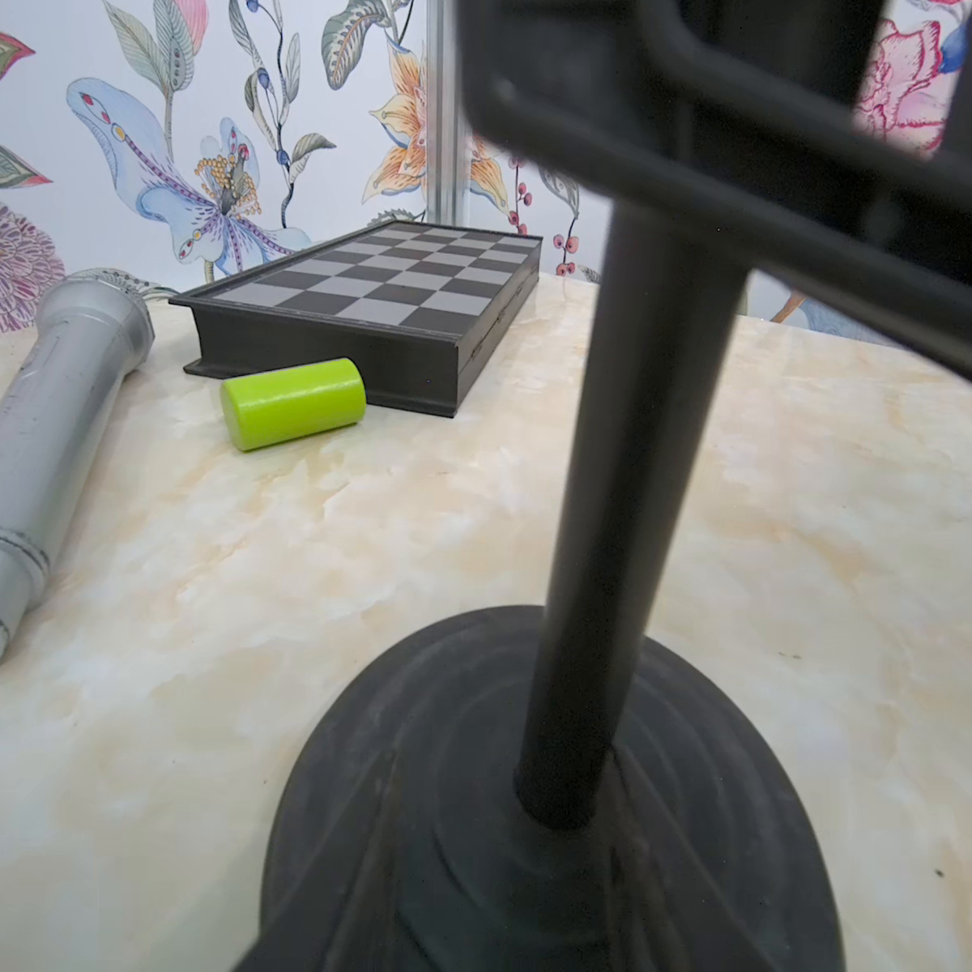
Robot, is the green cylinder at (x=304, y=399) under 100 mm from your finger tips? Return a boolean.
false
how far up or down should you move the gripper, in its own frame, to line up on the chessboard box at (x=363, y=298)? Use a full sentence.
For the arm to point straight at the chessboard box at (x=363, y=298), its up/down shift in the gripper's own frame is 31 mm up.
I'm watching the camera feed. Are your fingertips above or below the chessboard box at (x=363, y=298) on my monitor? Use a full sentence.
The fingertips appear below the chessboard box at (x=363, y=298) in the picture.
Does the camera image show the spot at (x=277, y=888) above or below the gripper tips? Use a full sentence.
In the camera image, the spot at (x=277, y=888) is below the gripper tips.
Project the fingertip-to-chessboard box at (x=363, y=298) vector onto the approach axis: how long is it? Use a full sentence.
Measured along the approach axis, the fingertips are short of the chessboard box at (x=363, y=298) by 260 mm.
